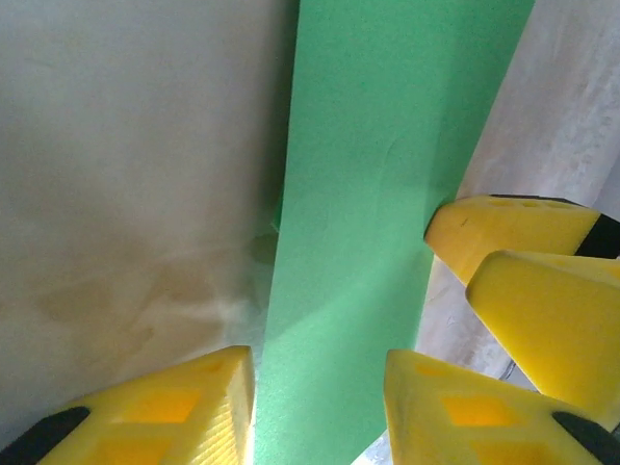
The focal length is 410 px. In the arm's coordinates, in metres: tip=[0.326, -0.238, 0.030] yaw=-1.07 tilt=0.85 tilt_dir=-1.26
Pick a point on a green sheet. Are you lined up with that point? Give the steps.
Green sheet: pixel (405, 48)
Going straight down, the gripper lands at: (277, 335)
Error right in the image ≈ 0.042 m
Error up in the image ≈ 0.062 m
Image right, in the arm's axes = (cos(yaw), sin(yaw)) = (cos(-1.07), sin(-1.07)) = (0.480, -0.877)
Image up, in the arm's axes = (-sin(yaw), cos(yaw)) = (0.877, 0.480)
Move = error right × image right + error up × image up = 0.042 × (0.480, -0.877) + 0.062 × (0.877, 0.480) = (0.075, -0.007) m
Goal = tip + move = (0.326, -0.238) + (0.075, -0.007) = (0.401, -0.245) m
Distance to move = √(0.075² + (-0.007)²) = 0.075 m
Lined up (within 0.02 m)? 0.075 ≥ 0.02, so no
